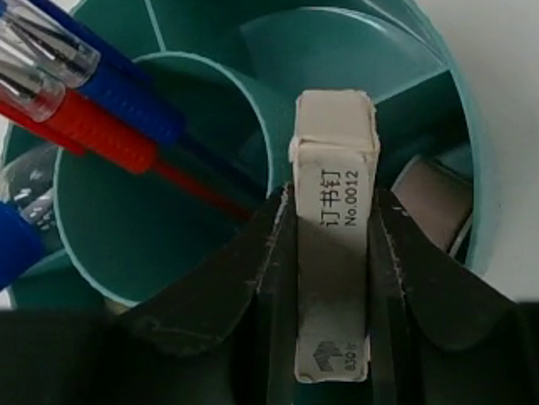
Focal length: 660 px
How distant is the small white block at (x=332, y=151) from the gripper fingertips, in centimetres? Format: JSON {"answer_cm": 3}
